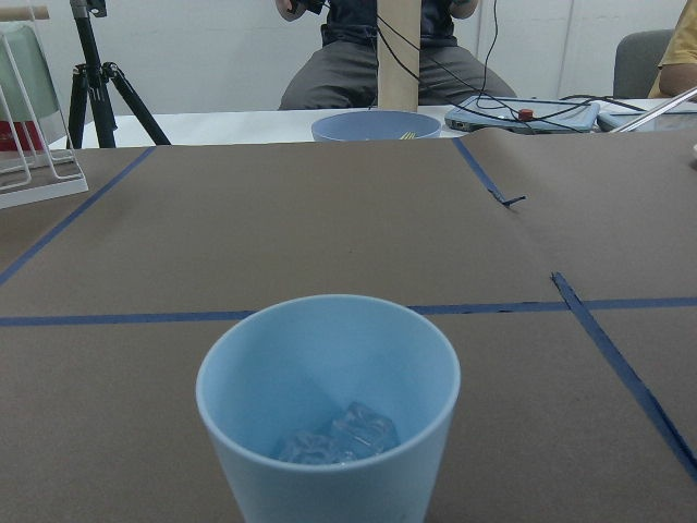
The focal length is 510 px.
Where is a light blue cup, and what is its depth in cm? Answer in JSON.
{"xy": [306, 356], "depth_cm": 18.9}
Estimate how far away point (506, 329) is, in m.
0.30
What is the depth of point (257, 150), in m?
0.64
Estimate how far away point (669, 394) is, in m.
0.25
